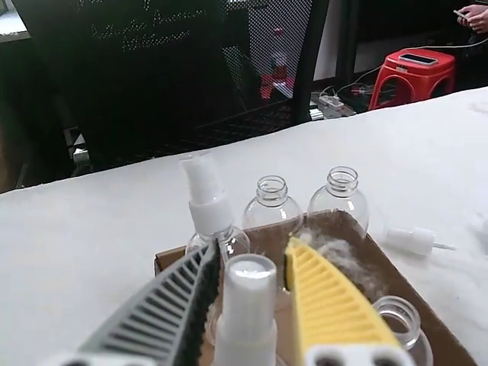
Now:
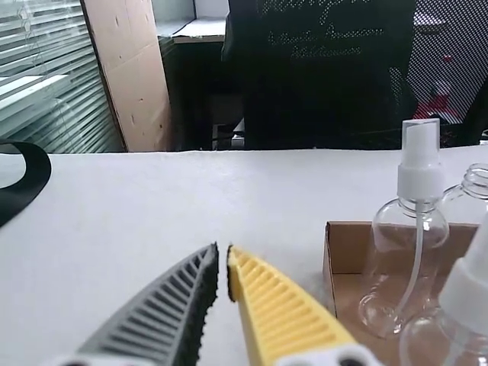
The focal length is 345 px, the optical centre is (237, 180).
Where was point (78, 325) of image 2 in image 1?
out of view
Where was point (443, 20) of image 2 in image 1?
out of view
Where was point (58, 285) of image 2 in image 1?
out of view
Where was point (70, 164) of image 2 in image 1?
out of view
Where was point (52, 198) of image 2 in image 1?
out of view
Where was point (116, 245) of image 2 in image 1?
out of view
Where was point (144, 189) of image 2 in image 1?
out of view
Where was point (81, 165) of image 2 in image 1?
out of view
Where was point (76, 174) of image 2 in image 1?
out of view
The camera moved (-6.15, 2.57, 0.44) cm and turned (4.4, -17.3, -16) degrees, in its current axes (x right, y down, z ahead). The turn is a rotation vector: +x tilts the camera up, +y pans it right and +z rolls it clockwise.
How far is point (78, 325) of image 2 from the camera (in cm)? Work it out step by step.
In image 1: out of view, so can't triangulate
Estimated depth ≈ 27.0 cm
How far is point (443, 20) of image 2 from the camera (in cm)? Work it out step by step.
In image 1: out of view, so can't triangulate
Estimated depth ≈ 55.3 cm
